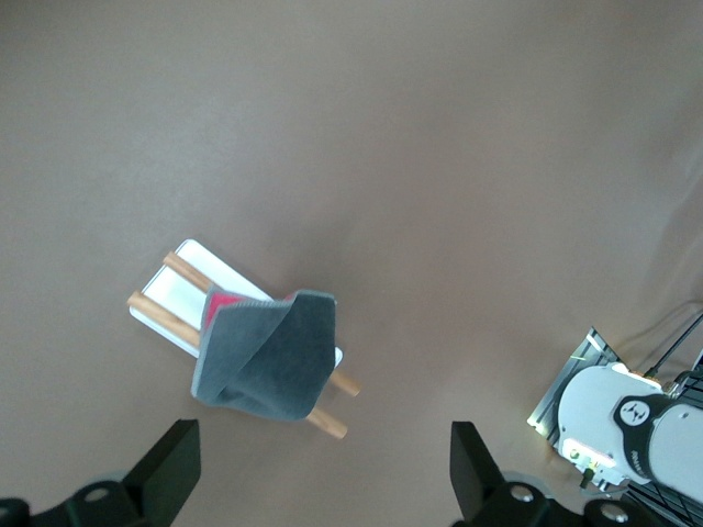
### Camera-to-towel at x=269, y=358 range? Answer in a sentence.
The towel at x=269, y=358 appears at a camera distance of 39.5 cm.

### Report the point-to-point distance between pixel x=130, y=466 and pixel x=234, y=175. Answer in a sentence.
A straight line from pixel x=130, y=466 to pixel x=234, y=175 would be 35.3 cm long.

### I'd like the distance from the camera to pixel x=526, y=62. Answer in a sentence.
The distance from the camera to pixel x=526, y=62 comes out to 63.4 cm.

### Please tell me the depth of pixel x=130, y=466 as seen from the camera. Answer in a sentence.
The estimated depth of pixel x=130, y=466 from the camera is 47.7 cm.

### Let me know the depth of pixel x=522, y=338. Answer in a sentence.
The distance from the camera to pixel x=522, y=338 comes out to 65.9 cm.

